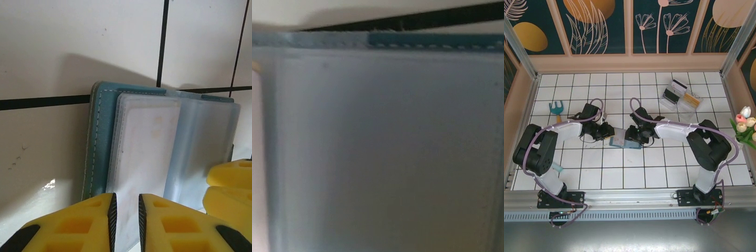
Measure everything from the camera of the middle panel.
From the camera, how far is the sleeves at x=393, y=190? Roughly 9.3 centimeters.
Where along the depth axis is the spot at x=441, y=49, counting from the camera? Roughly 8.8 centimeters.
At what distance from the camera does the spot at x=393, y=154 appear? Roughly 9.1 centimeters.
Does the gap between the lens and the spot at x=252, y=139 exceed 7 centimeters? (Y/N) Y.
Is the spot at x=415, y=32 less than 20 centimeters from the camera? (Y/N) Y.
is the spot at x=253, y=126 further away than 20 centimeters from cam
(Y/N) N.
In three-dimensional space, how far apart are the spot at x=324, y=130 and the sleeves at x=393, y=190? Roughly 2.4 centimeters.
